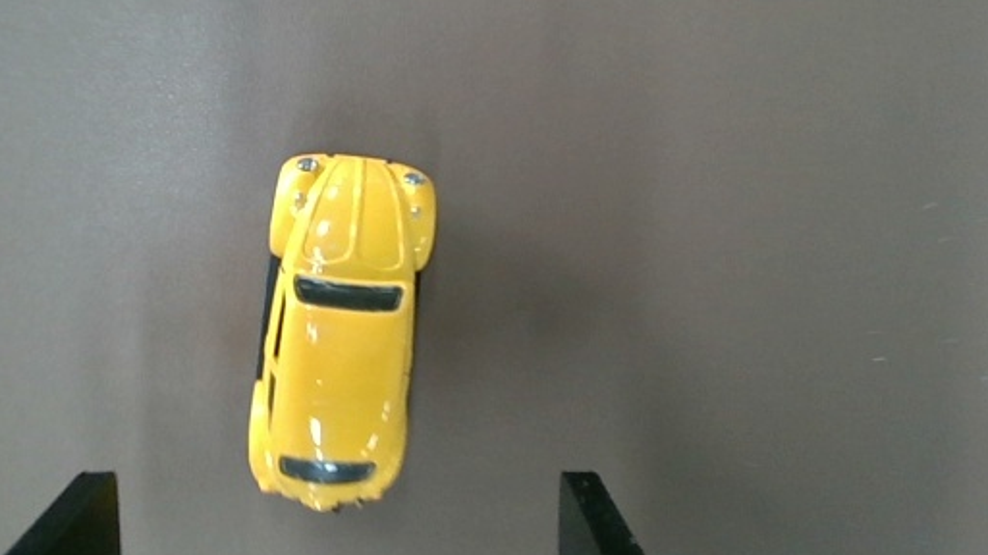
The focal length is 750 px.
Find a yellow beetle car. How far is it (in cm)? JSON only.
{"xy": [354, 218], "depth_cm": 20.3}
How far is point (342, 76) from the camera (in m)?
0.229
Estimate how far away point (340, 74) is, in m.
0.229
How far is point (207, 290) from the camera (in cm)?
22.8
